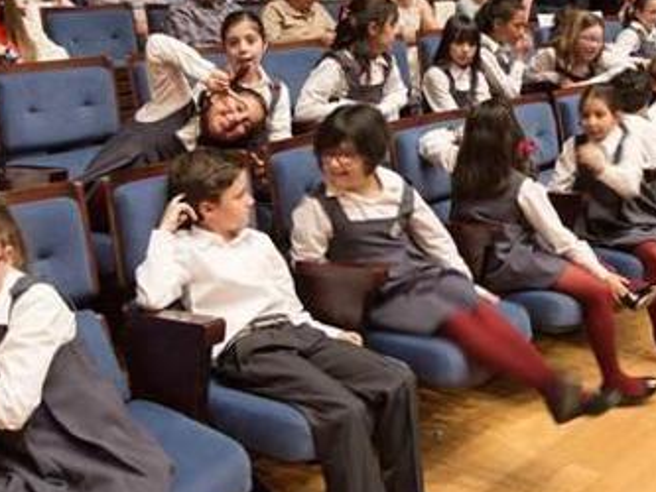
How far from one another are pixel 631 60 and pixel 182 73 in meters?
1.55

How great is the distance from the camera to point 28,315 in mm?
1243

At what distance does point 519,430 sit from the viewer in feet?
6.26

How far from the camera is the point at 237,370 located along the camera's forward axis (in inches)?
58.8

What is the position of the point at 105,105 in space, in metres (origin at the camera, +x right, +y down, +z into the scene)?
(-0.48, -0.30, 2.35)

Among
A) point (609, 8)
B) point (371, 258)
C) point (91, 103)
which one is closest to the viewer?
point (371, 258)

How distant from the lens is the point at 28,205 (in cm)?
158

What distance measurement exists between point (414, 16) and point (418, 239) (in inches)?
57.2

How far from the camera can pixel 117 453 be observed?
1224 mm

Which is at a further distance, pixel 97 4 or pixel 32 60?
pixel 97 4

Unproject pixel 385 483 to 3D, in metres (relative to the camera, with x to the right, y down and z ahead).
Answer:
(0.08, 0.34, 1.52)

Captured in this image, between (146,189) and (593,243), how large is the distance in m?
0.98

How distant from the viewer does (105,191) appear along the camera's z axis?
1.70 m

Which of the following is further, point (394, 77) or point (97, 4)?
point (97, 4)

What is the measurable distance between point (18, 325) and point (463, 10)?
2.39 meters

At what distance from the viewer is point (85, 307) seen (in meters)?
1.70

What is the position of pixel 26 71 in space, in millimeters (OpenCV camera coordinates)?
(-606, -353, 2221)

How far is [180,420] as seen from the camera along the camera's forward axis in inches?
56.2

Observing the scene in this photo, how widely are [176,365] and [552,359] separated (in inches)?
40.3

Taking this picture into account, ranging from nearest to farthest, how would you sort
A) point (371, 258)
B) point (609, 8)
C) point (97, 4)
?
1. point (371, 258)
2. point (97, 4)
3. point (609, 8)

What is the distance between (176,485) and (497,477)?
2.19 ft

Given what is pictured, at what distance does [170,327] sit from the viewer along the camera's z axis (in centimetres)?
146

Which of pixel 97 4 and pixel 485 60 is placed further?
pixel 97 4
